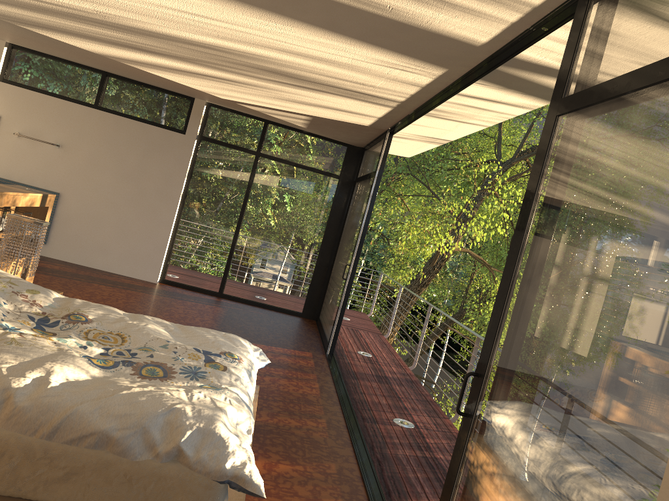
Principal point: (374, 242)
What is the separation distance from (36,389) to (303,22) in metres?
2.02

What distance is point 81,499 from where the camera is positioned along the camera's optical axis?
189cm

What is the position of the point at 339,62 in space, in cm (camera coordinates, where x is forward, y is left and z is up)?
(361, 22, 112)

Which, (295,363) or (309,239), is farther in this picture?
(309,239)

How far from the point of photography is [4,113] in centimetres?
716

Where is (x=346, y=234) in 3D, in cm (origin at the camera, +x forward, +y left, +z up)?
(727, 36, 9)

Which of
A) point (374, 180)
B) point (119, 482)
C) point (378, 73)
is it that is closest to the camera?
point (119, 482)

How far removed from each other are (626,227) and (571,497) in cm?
69

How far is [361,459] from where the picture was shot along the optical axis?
11.8ft

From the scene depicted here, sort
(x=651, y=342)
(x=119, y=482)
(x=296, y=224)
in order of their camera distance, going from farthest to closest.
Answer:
1. (x=296, y=224)
2. (x=119, y=482)
3. (x=651, y=342)

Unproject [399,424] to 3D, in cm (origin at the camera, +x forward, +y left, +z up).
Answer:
(449, -19, -142)

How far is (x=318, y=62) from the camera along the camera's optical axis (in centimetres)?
367

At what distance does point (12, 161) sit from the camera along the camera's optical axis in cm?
721

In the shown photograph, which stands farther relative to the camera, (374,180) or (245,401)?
(374,180)

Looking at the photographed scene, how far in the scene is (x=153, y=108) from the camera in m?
7.51

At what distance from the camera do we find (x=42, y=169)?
7.27m

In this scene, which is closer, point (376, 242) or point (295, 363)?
point (295, 363)

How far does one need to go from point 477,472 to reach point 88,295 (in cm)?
518

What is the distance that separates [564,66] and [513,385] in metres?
1.17

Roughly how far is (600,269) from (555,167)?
0.54 metres

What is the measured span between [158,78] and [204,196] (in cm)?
270

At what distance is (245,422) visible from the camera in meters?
2.35

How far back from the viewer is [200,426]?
2035mm
